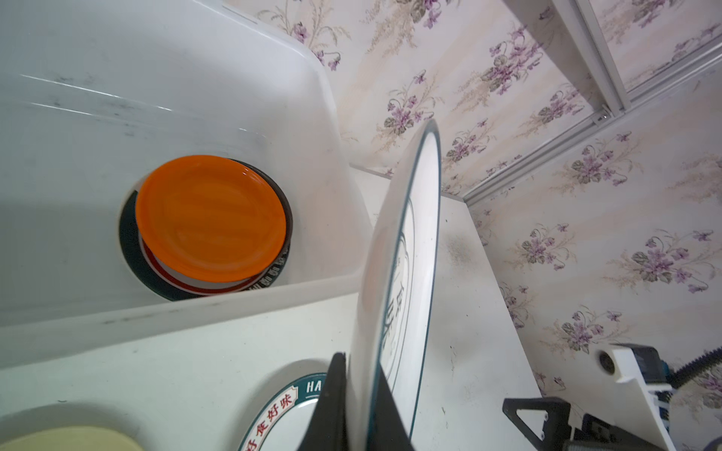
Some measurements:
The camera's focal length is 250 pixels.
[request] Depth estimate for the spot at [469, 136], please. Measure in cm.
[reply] About 60.9 centimeters.
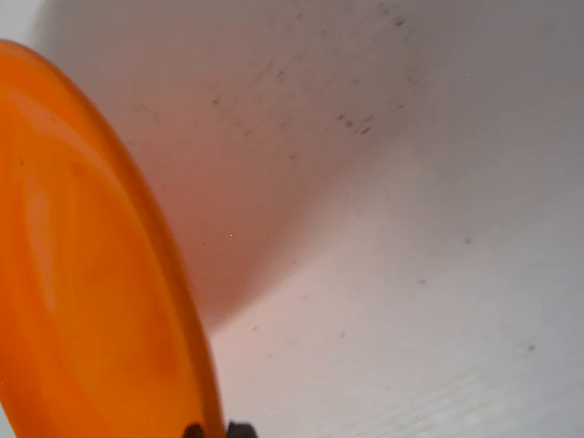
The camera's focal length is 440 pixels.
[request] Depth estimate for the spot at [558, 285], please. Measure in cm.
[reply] About 13.6 centimeters.
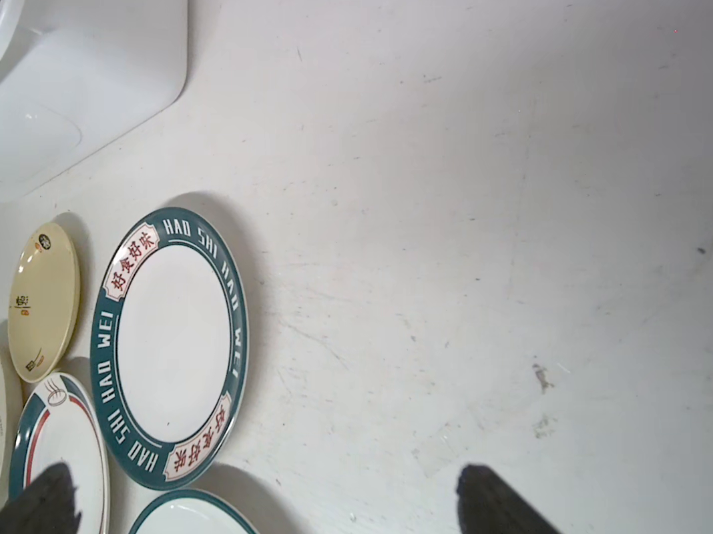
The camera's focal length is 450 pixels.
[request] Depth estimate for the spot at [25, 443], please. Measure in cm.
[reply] About 39.5 centimeters.
